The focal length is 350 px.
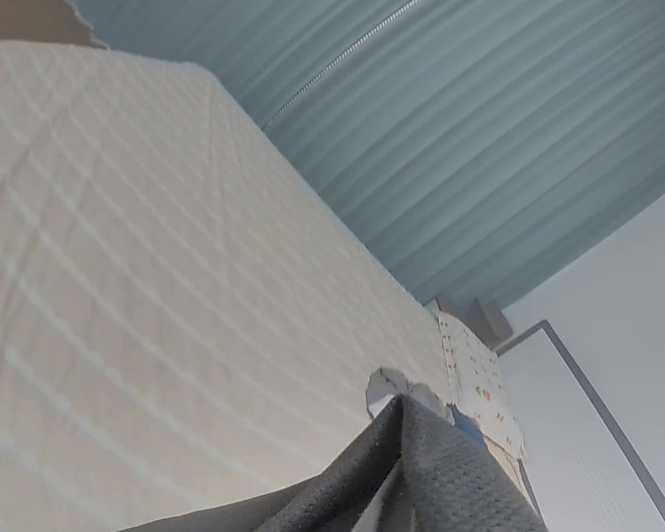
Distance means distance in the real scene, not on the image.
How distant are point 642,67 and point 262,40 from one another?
195.5 cm

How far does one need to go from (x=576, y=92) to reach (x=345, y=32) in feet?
3.87

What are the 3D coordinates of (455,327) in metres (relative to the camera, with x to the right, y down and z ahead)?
(0.575, 0.295, 1.576)

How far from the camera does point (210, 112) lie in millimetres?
1133

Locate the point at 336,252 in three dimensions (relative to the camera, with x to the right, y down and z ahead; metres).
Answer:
(0.012, -0.048, 1.253)

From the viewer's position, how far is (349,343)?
0.92m

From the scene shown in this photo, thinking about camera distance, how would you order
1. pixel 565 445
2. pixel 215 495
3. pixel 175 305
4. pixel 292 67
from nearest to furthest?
pixel 215 495
pixel 175 305
pixel 565 445
pixel 292 67

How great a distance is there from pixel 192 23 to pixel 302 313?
5.024ft

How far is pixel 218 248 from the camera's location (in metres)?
0.76

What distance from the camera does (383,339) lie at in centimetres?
108.4

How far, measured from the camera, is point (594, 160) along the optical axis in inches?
59.17

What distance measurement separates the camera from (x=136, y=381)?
44.1 centimetres

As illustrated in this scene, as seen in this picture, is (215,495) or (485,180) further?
(485,180)

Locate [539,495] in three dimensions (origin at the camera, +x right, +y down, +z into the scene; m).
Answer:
(0.727, 0.889, 1.002)

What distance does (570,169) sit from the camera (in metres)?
1.55

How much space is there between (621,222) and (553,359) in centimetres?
103.7

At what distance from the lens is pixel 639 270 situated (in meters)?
1.33

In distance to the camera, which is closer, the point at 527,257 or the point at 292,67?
the point at 292,67

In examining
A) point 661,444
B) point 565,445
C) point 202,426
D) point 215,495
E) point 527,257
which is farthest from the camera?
point 527,257

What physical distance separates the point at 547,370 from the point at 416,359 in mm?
757

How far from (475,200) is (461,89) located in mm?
574

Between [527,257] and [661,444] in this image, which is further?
[527,257]

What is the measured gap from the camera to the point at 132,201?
2.075 feet
